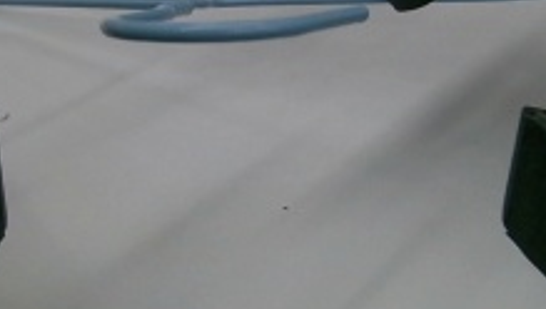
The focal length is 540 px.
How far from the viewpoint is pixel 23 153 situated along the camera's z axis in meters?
0.25

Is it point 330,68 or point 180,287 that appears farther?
point 330,68

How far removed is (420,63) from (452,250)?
0.12 metres

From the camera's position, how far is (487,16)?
0.37 meters

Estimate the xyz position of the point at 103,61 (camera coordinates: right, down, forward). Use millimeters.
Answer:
(-96, -53, 293)

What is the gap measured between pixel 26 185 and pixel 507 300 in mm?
215

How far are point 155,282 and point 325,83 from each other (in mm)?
148

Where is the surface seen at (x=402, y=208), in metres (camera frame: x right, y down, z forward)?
(0.059, 0.024, 0.268)

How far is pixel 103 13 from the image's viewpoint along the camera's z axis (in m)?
0.32

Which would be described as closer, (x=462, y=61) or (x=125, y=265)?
(x=125, y=265)

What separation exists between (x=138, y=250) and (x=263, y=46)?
148mm

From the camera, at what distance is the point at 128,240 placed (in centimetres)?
23.3

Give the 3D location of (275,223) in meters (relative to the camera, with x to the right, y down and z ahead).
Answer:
(0.000, 0.030, 0.251)

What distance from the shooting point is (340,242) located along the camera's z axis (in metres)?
0.25

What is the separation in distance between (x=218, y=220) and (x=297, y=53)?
0.403 ft

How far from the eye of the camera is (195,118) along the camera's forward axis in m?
0.28

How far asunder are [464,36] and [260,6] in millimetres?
130

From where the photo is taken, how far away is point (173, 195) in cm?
25.0

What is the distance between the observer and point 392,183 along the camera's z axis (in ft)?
0.90

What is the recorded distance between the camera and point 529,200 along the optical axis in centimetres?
9.2

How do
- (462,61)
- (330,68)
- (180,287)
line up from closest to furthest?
1. (180,287)
2. (330,68)
3. (462,61)

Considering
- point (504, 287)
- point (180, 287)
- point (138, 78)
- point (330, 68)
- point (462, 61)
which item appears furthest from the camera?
point (462, 61)

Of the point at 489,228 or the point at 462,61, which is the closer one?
the point at 489,228
